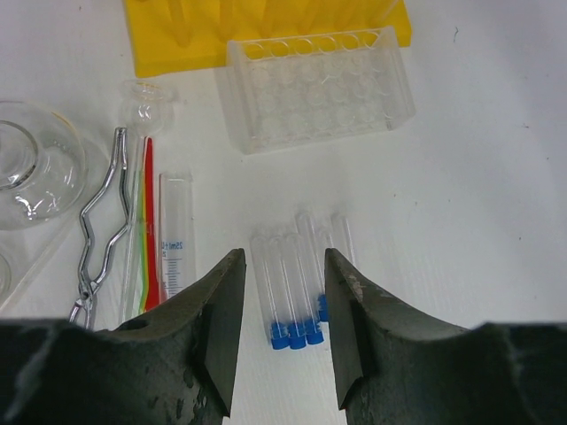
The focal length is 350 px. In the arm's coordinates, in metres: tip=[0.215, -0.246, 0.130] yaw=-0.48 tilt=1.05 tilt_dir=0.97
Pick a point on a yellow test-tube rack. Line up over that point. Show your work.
Yellow test-tube rack: at (175, 34)
Going straight down, the gripper lands at: (252, 260)
Gap right in the image ≈ -0.061 m
Gap up in the image ≈ 0.163 m
Image right, in the arm's axes = (cos(yaw), sin(yaw)) = (cos(-0.48), sin(-0.48)) = (0.887, -0.462)
Image up, in the arm's axes = (-sin(yaw), cos(yaw)) = (0.462, 0.887)
Move = gap right × image right + gap up × image up = -0.061 × (0.887, -0.462) + 0.163 × (0.462, 0.887) = (0.021, 0.173) m
Target = tip + move = (0.215, -0.246) + (0.021, 0.173) = (0.236, -0.073) m
Length of the move = √(0.021² + 0.173²) = 0.174 m
Already lined up (within 0.02 m)? 0.174 ≥ 0.02, so no
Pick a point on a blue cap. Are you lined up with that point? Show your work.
Blue cap: at (296, 329)
Going straight down, the gripper lands at: (252, 260)
Gap right in the image ≈ 0.032 m
Gap up in the image ≈ -0.051 m
Image right, in the arm's axes = (cos(yaw), sin(yaw)) = (cos(-0.48), sin(-0.48)) = (0.887, -0.462)
Image up, in the arm's axes = (-sin(yaw), cos(yaw)) = (0.462, 0.887)
Move = gap right × image right + gap up × image up = 0.032 × (0.887, -0.462) + (-0.051) × (0.462, 0.887) = (0.005, -0.060) m
Target = tip + move = (0.215, -0.246) + (0.005, -0.060) = (0.220, -0.306) m
Length of the move = √(0.005² + (-0.060)²) = 0.060 m
Lined up (within 0.02 m)? 0.060 ≥ 0.02, so no
